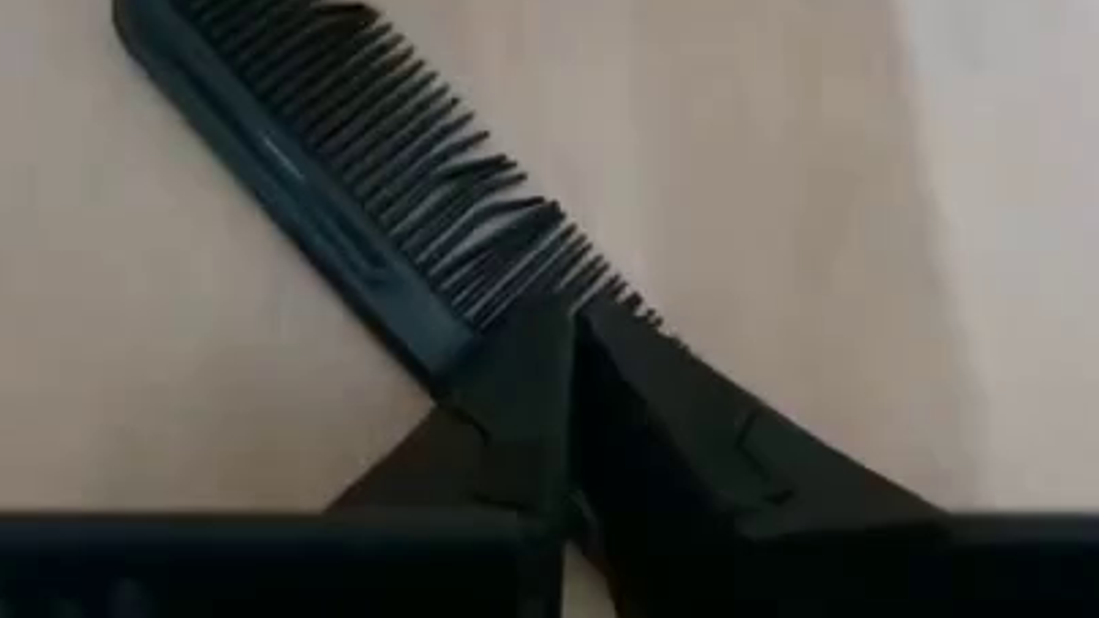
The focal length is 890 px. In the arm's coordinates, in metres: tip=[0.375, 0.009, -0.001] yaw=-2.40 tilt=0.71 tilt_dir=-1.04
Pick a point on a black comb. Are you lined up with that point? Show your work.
Black comb: pixel (352, 156)
Where the gripper would land if lowered straight down: (543, 341)
Offset right in the image: about -0.026 m
Offset up in the image: about 0.022 m
Image right, in the arm's axes = (cos(yaw), sin(yaw)) = (cos(-2.40), sin(-2.40)) = (-0.737, -0.675)
Image up, in the arm's axes = (-sin(yaw), cos(yaw)) = (0.675, -0.737)
Move = offset right * image right + offset up * image up = -0.026 * (-0.737, -0.675) + 0.022 * (0.675, -0.737) = (0.034, 0.001) m
Goal = tip + move = (0.375, 0.009) + (0.034, 0.001) = (0.409, 0.010) m
Length of the move = sqrt(0.034^2 + 0.001^2) = 0.034 m
Lined up (within 0.02 m)? 0.034 >= 0.02, so no
